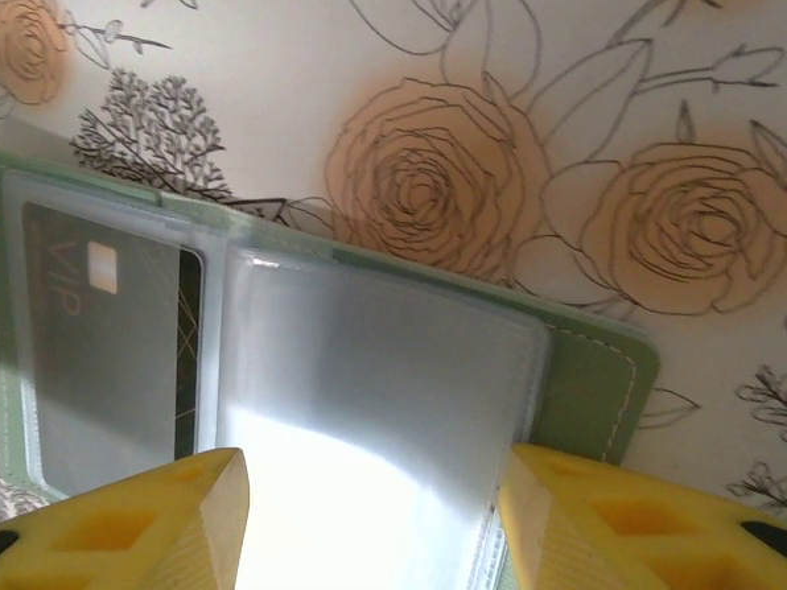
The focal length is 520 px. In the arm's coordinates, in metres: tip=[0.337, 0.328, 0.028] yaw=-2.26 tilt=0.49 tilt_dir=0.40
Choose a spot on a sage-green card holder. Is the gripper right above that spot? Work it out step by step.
Sage-green card holder: at (167, 326)
Going straight down, the gripper lands at: (394, 444)
Error right in the picture ≈ -0.052 m
Error up in the picture ≈ 0.019 m
Picture right, in the arm's axes = (cos(yaw), sin(yaw)) = (cos(-2.26), sin(-2.26)) = (-0.636, -0.772)
Picture up, in the arm's axes = (-sin(yaw), cos(yaw)) = (0.772, -0.636)
Move = error right × picture right + error up × picture up = -0.052 × (-0.636, -0.772) + 0.019 × (0.772, -0.636) = (0.048, 0.028) m
Target = tip + move = (0.337, 0.328) + (0.048, 0.028) = (0.385, 0.356) m
Distance to move = √(0.048² + 0.028²) = 0.056 m
Lined up (within 0.02 m)? 0.056 ≥ 0.02, so no
